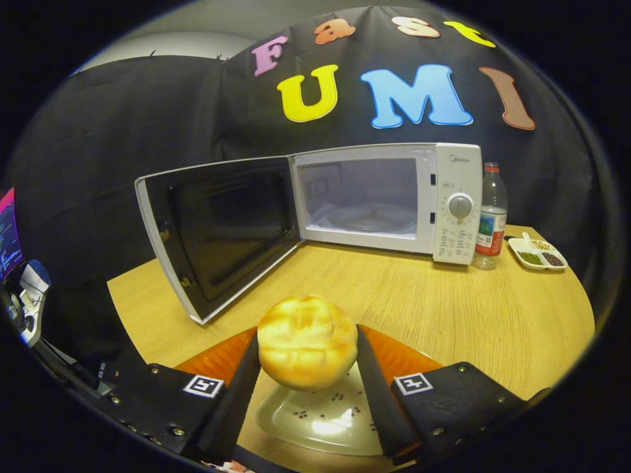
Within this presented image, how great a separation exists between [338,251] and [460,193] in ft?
0.98

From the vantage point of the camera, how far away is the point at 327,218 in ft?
1.77

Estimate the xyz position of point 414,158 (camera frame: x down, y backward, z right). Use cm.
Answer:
(-15.4, -31.9, 17.0)

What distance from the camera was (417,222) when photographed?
14.79 inches

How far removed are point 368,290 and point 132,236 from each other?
3.161 ft

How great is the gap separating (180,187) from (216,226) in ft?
0.29

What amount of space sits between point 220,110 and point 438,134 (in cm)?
109.9

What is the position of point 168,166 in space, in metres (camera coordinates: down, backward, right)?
(-0.392, -0.797, -0.691)

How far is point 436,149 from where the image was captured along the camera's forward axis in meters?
0.28

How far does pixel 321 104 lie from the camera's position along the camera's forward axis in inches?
26.88

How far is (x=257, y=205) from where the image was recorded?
1.207 ft

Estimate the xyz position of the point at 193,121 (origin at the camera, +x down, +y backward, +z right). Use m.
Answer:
(-0.701, -0.838, -0.628)

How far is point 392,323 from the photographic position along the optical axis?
248 mm

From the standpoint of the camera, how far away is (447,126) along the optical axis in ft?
1.58

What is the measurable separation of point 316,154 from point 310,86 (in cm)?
57.4

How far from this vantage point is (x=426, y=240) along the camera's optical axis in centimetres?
37.5

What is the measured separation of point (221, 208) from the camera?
0.955 feet

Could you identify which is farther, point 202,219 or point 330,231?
point 330,231

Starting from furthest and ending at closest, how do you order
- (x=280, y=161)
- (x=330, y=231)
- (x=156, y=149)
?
(x=156, y=149) → (x=330, y=231) → (x=280, y=161)

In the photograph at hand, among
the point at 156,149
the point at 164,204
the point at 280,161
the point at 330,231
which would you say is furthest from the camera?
the point at 156,149

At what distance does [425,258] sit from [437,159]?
221mm

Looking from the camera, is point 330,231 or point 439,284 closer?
point 439,284

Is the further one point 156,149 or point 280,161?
point 156,149
